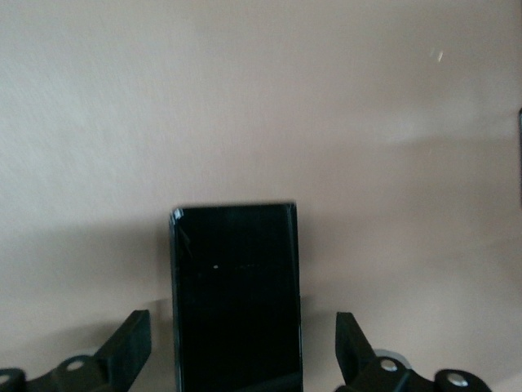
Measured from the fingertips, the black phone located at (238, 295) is 1.6cm away.
